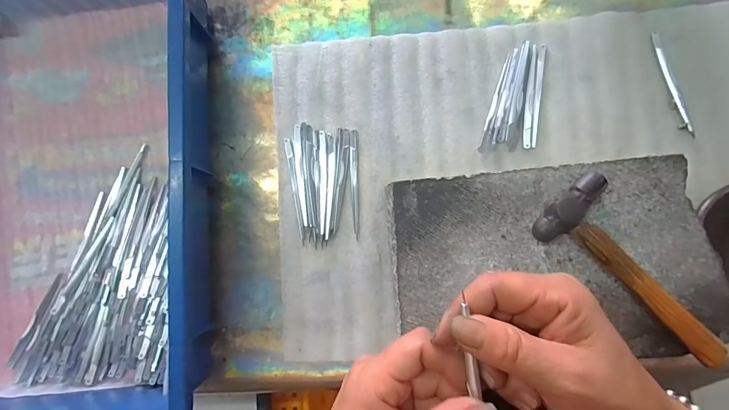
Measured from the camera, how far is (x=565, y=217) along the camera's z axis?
0.26 meters

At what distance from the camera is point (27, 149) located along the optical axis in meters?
0.37

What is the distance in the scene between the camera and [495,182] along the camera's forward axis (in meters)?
0.28

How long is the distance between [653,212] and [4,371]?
2.018ft

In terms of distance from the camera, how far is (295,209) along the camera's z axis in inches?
13.70

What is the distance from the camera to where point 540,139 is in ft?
1.10

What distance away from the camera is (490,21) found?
1.166 ft

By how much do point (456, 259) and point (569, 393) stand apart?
5.05 inches

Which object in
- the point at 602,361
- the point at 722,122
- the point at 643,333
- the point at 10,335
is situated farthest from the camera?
the point at 10,335

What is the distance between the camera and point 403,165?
345 mm

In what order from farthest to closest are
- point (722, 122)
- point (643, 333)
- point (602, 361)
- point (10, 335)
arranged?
point (10, 335)
point (722, 122)
point (643, 333)
point (602, 361)

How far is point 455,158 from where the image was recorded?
1.112ft

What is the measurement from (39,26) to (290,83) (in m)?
0.30

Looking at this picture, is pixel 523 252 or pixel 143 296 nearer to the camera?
pixel 523 252

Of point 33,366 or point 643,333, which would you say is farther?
point 33,366

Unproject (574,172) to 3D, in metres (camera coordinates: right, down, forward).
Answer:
(0.166, -0.026, 0.276)

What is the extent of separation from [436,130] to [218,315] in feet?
0.94

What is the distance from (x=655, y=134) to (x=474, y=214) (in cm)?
20.6

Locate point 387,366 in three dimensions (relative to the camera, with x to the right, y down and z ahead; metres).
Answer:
(0.012, 0.087, 0.188)

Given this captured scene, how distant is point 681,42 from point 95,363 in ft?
2.09

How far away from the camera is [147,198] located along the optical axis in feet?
1.16

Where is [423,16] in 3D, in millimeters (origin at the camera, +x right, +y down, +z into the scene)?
(61, -196, 362)

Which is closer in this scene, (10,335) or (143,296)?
(143,296)
